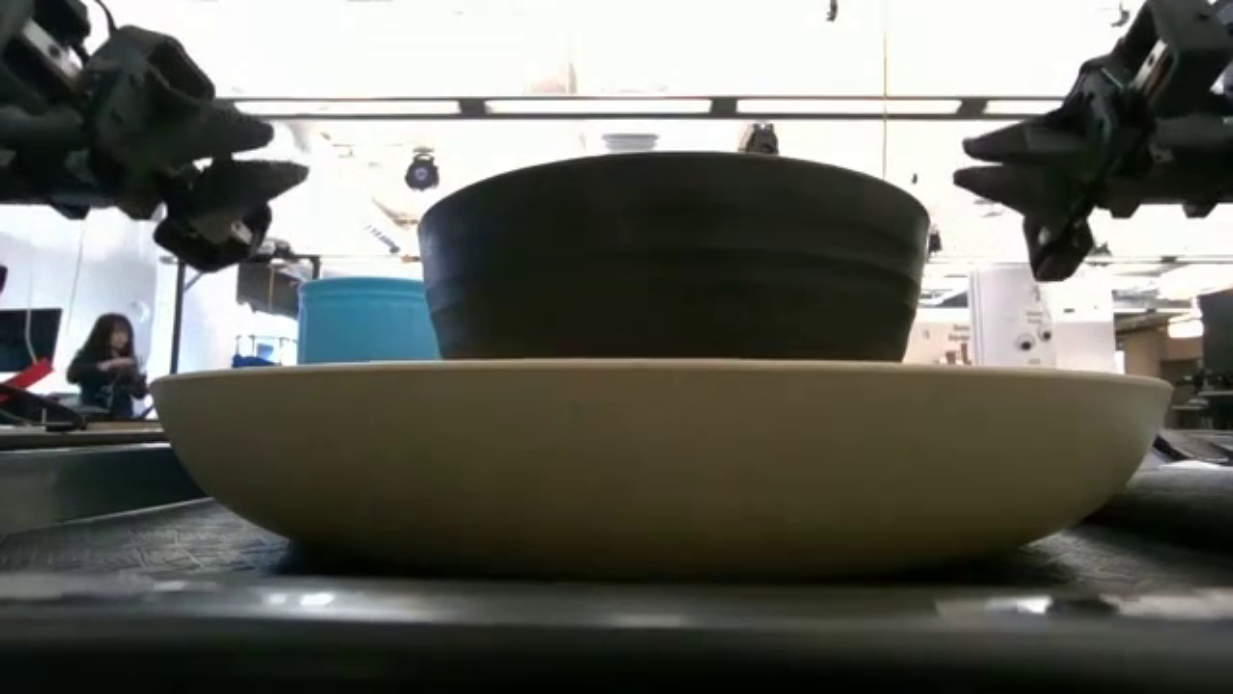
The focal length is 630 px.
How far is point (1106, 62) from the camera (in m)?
0.408
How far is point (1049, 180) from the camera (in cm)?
41.8
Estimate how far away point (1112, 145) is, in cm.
35.4
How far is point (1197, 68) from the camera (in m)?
0.309
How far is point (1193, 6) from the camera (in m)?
0.324
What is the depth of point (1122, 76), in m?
0.400
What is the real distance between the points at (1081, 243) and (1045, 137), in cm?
9.5
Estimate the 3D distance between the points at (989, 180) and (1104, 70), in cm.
9.9
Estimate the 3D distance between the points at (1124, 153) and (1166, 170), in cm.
2.5
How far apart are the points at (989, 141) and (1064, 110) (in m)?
0.043
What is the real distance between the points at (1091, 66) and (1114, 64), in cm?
1.5
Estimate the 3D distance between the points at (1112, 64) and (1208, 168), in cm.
9.2
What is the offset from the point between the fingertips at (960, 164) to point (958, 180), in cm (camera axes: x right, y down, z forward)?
0.2, 0.8, 0.7
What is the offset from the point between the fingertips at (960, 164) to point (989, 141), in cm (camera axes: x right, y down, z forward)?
0.9, -1.0, -1.8
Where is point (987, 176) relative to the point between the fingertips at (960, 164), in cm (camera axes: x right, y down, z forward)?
2.1, 0.6, 0.5
